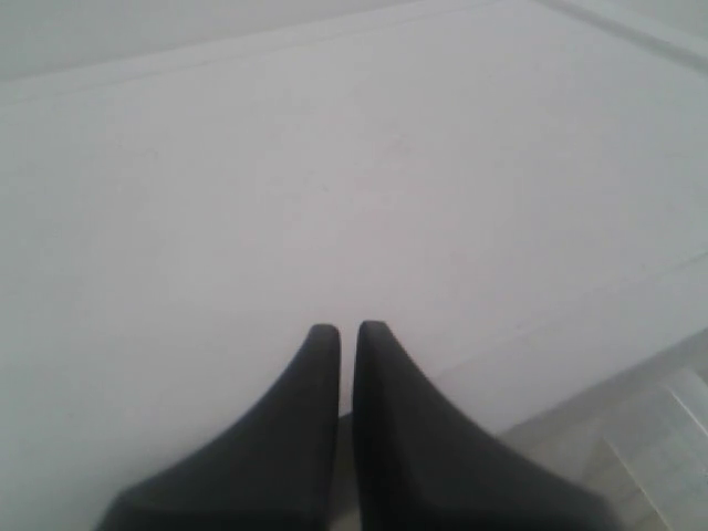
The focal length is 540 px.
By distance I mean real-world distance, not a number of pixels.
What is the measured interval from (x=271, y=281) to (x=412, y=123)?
0.439 ft

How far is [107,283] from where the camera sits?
0.223 meters

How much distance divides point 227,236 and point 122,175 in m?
0.085

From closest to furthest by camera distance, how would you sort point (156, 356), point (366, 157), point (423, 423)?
point (423, 423) → point (156, 356) → point (366, 157)

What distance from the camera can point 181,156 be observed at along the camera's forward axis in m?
0.288

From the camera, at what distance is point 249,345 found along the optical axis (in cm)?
19.4

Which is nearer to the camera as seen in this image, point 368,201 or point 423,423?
point 423,423

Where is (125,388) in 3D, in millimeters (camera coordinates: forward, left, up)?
(185, 76, -50)

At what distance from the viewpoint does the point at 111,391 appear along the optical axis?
0.606 feet

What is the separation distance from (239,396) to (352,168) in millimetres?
130

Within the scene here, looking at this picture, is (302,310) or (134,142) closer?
(302,310)

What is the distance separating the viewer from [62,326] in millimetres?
208

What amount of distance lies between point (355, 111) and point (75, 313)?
0.593 ft

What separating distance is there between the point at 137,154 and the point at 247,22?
0.583ft

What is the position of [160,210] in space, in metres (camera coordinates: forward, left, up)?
(0.255, 0.089, 0.014)

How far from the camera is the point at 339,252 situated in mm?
226

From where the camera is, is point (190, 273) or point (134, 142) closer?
point (190, 273)

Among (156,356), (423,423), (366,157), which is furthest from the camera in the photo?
(366,157)

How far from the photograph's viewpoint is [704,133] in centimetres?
27.9

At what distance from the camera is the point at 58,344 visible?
20.1cm

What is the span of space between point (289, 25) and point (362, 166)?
222mm

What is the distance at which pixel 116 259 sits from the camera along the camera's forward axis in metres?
0.234

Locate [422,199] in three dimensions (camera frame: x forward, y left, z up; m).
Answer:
(0.247, -0.032, 0.019)
